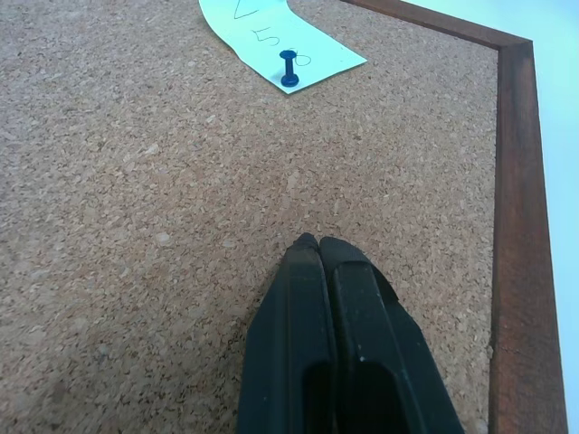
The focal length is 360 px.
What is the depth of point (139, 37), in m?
0.157
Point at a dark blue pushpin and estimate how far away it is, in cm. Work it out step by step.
Location: (288, 71)
Edge pixels: (288, 50), (290, 87)
Span in pixels = sqrt((290 - 288)**2 + (87 - 50)**2) = 37 px
Real span ~ 1.4 cm
Distance from the camera = focal length * real span / span in pixels = 360 * 1.4 / 37 = 13.6 cm
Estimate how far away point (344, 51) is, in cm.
17.2
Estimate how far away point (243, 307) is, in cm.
9.4
